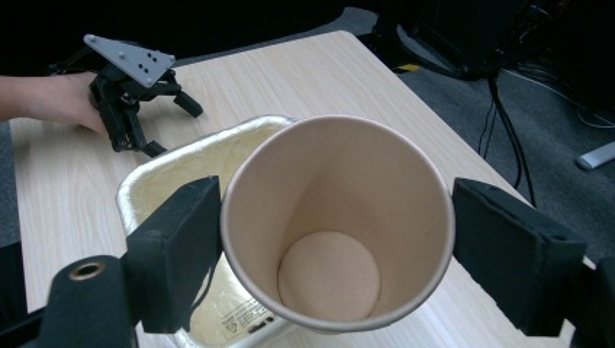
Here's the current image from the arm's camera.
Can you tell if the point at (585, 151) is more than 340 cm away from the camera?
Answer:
no
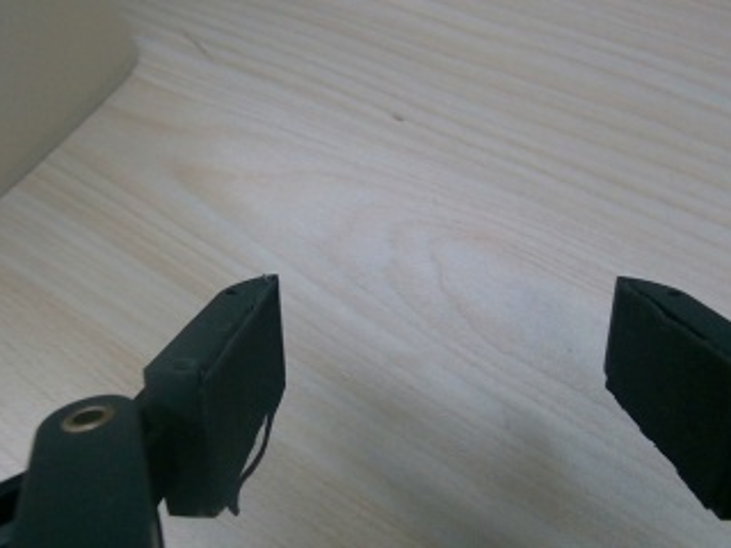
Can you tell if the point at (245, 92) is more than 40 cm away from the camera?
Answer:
no
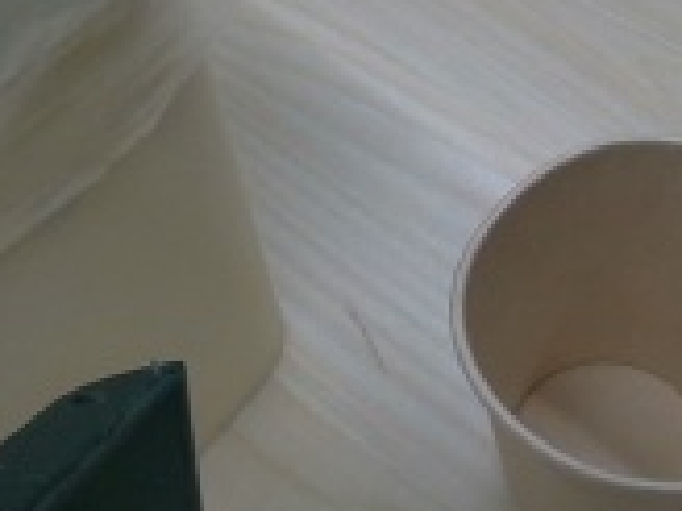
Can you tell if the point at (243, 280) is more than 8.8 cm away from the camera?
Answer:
yes
